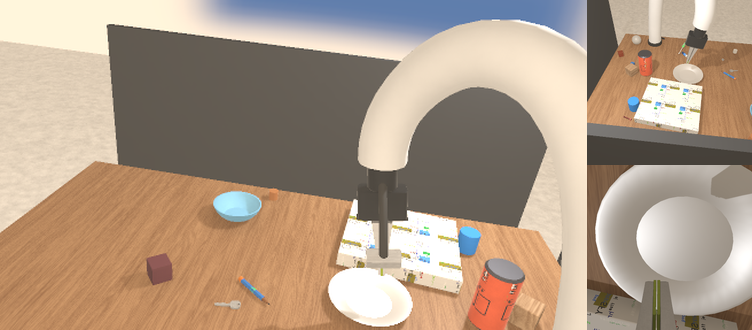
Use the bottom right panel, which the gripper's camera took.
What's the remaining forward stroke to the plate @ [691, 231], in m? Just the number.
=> 0.070
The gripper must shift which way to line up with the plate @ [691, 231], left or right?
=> right
